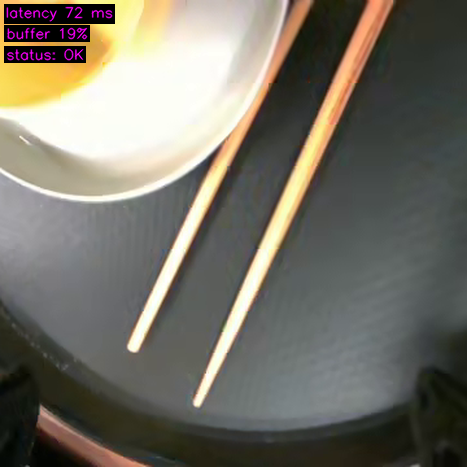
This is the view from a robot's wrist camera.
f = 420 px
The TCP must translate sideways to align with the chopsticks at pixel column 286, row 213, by 2.8 centimetres right.
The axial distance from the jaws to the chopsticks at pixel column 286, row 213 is 10.7 centimetres.
